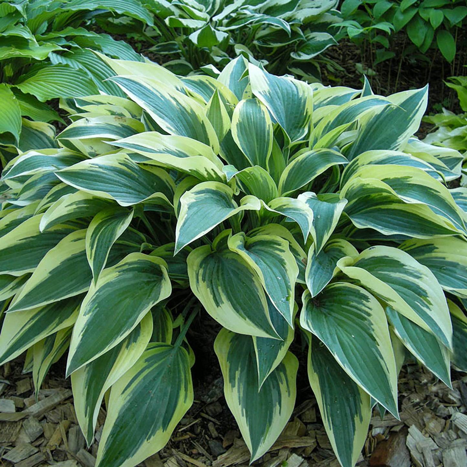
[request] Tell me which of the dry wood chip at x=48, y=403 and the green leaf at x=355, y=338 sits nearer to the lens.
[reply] green leaf
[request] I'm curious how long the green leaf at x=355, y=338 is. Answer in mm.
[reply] 180
